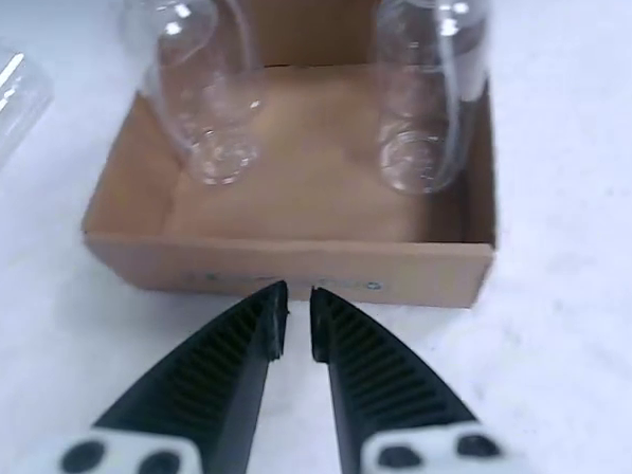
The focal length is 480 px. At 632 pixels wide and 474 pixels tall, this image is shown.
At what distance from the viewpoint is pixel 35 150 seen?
0.909 feet

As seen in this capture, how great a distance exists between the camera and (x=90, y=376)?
212 millimetres

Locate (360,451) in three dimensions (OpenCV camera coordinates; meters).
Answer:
(0.007, 0.035, 0.079)

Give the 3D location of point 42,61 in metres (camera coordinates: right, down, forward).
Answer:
(-0.177, -0.113, 0.310)

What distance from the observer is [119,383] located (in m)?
0.208

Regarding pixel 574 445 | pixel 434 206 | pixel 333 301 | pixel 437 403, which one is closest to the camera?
pixel 437 403

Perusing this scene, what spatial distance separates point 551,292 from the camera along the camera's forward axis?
0.198 metres

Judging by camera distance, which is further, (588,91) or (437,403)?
(588,91)

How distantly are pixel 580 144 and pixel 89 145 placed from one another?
259 mm

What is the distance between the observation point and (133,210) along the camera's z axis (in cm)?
21.4

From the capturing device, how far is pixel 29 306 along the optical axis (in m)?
0.232

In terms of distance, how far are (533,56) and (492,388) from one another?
17.7cm

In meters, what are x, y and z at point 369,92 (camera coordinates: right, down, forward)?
(0.028, -0.076, 0.250)

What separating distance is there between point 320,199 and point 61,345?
0.448 feet

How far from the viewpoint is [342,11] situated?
0.226 meters

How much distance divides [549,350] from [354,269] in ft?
0.285

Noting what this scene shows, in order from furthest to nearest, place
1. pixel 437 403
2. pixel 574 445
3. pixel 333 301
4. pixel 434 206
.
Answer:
pixel 434 206 → pixel 574 445 → pixel 333 301 → pixel 437 403

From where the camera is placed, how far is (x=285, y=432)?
0.191 m

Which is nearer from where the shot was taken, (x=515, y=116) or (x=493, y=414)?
(x=493, y=414)

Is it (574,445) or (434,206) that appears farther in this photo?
(434,206)

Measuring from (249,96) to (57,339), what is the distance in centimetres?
15.3

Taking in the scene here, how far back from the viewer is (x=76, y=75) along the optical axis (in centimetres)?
29.9

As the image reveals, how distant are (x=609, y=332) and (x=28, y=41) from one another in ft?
1.230
